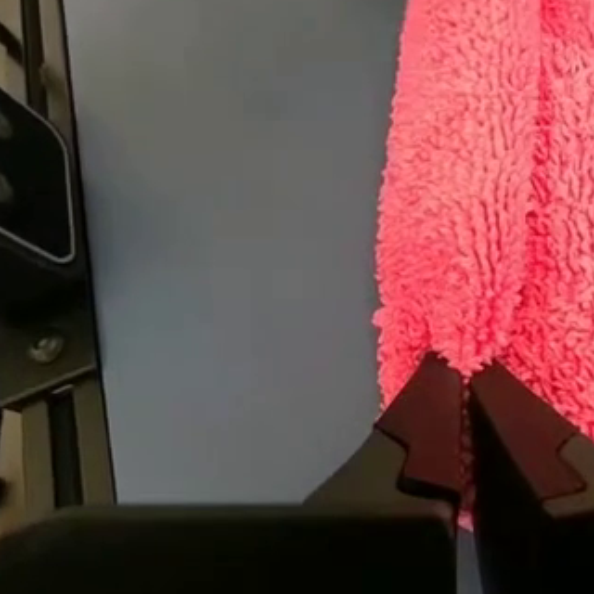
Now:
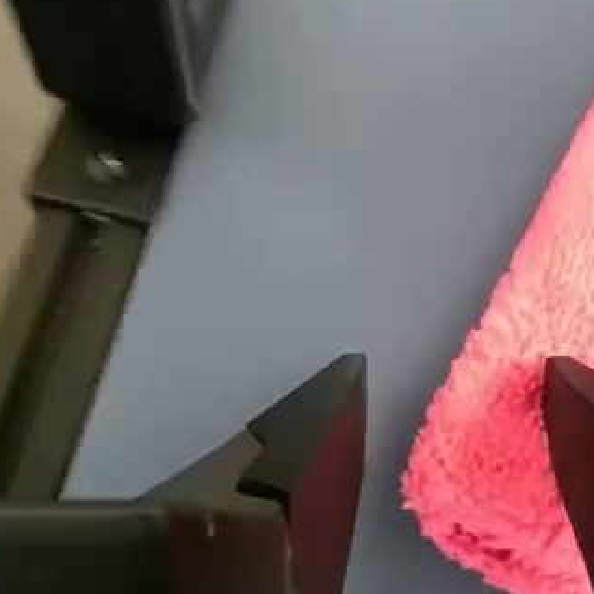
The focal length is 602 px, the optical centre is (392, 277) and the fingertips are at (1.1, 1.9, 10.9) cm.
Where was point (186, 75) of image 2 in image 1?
[32, 242]
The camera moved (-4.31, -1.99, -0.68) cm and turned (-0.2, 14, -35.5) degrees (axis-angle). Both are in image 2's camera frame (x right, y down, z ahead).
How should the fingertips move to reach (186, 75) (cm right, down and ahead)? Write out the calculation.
Same point in image 1: (32, 242)
Lens distortion: small
Corrected for the turn = (32, 242) rotated by (0.2, -14, 35.5) degrees = (-83, -58)
Disparity in x = -83 - 186 = -269 px
Pixels from centre = -83 - 392 = -475 px
Depth = (focal length × move right - pixels from centre × move ahead) / disparity = (602 × (-4.31) - (-475) × (-0.68)) / (-269) = (-2594.62 - 323) / (-269) = -2917.62 / (-269) = 10.8 cm
Right of the camera = (x - centre x) × depth / focal length = (186 - 392) × 10.8 / 602 = -3.7 cm
Down from the camera = (y - centre y) × depth / focal length = (75 - 277) × 10.8 / 602 = -3.6 cm
Offset = (right, down, depth) - fingertips = (-3.7, -3.6, 10.8) - (1.1, 1.9, 10.9) = (-4.8, -5.5, -0.1) cm
Between the fingers? no
